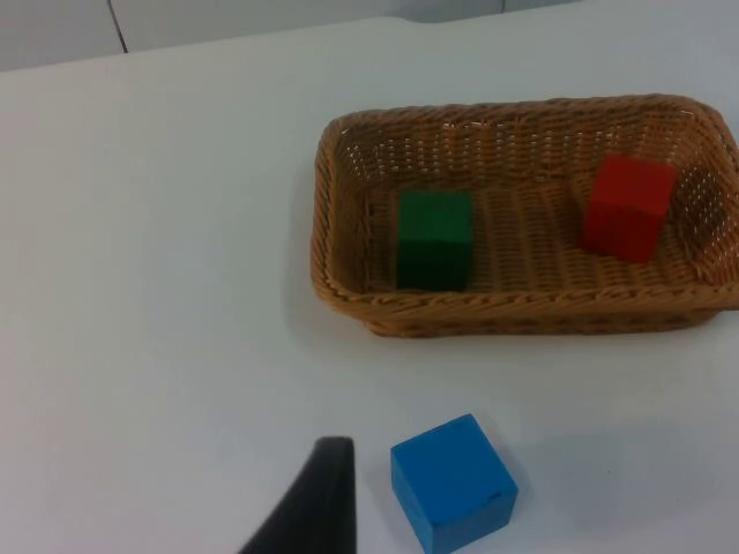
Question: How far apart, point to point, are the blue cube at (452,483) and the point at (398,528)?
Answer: Measured point to point, the blue cube at (452,483) and the point at (398,528) are 0.056 m apart.

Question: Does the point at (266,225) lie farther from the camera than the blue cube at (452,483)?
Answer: yes

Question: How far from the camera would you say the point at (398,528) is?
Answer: Relative to the camera, the point at (398,528) sits at a depth of 0.400 m.

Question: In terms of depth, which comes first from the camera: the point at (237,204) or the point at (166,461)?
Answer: In this photo, of the point at (237,204) and the point at (166,461), the one closer to the camera is the point at (166,461).

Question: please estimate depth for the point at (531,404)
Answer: The point at (531,404) appears at a camera distance of 0.448 m.

